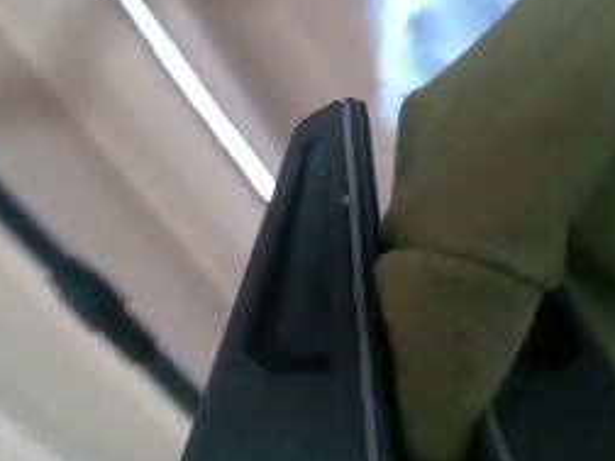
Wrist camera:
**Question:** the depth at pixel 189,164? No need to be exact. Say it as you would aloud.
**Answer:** eight hundred forty-four millimetres

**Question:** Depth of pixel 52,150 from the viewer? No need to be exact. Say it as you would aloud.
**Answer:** eight hundred eight millimetres

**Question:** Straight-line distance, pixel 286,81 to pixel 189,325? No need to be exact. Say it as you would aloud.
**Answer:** three hundred thirty-six millimetres

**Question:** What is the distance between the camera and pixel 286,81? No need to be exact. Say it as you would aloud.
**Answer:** eight hundred eighteen millimetres

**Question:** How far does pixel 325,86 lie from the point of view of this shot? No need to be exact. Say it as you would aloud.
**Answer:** eight hundred thirty-three millimetres

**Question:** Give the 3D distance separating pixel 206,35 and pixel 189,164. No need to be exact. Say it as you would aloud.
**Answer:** one hundred fifty millimetres

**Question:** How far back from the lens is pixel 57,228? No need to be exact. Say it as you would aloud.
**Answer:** eight hundred forty-one millimetres

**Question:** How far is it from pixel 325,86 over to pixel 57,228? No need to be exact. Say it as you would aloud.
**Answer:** three hundred seventeen millimetres

